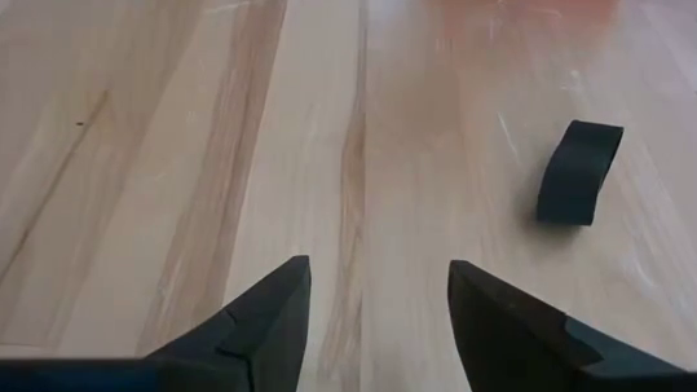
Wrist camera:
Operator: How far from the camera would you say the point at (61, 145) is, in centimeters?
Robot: 16.8
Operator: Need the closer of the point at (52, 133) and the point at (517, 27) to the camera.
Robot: point at (52, 133)
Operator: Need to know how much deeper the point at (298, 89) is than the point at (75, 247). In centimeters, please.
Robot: 5.8
